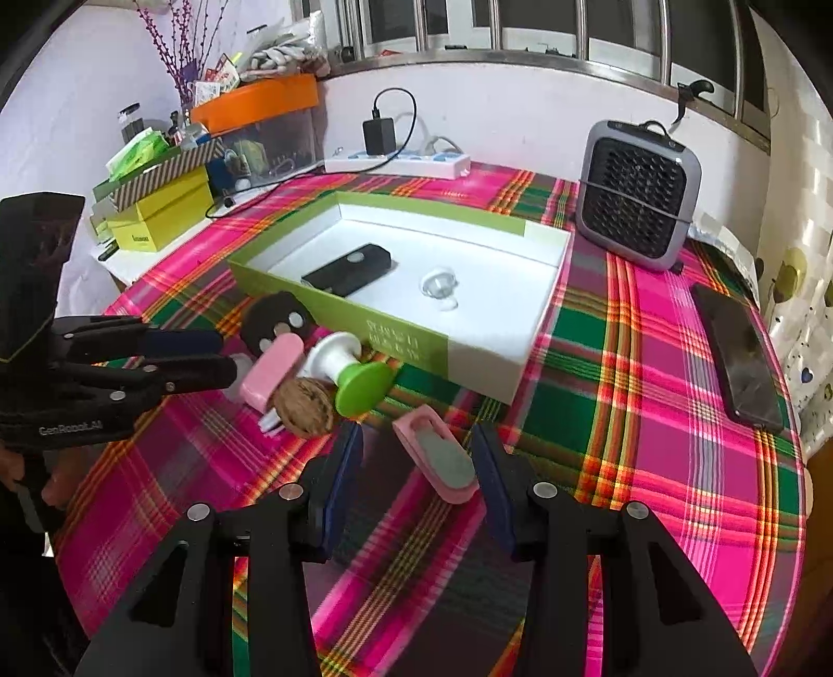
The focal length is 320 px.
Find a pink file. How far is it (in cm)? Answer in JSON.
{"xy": [440, 459], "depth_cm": 12.5}
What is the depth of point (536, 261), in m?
0.249
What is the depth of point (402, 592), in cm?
10.4
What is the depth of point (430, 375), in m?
0.181
